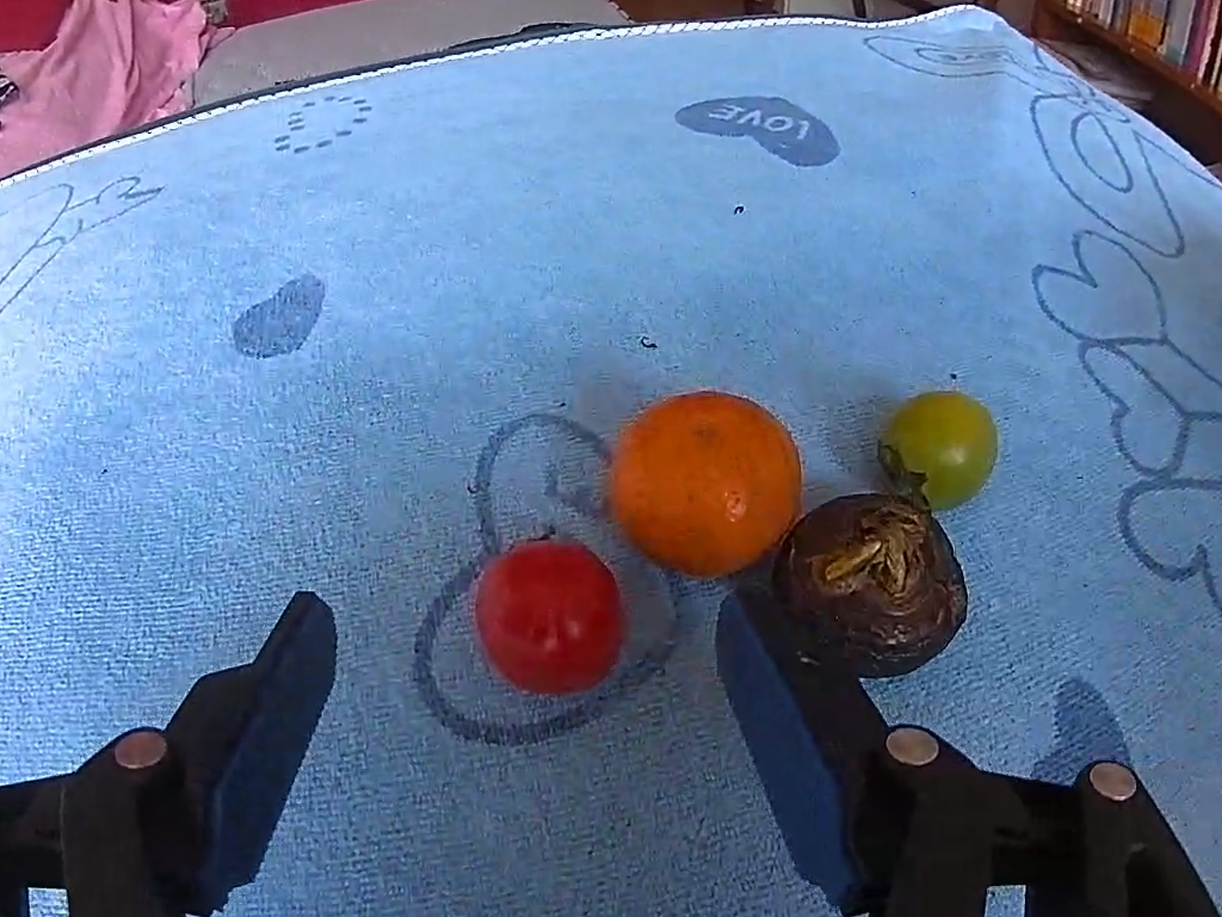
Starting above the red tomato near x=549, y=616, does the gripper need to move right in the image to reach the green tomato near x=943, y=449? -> yes
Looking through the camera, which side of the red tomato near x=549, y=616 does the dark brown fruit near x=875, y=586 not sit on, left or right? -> left
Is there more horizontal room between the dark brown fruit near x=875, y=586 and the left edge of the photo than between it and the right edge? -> yes
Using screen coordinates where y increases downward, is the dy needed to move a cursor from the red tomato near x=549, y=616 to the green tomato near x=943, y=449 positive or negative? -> negative
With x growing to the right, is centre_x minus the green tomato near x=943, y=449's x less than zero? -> yes
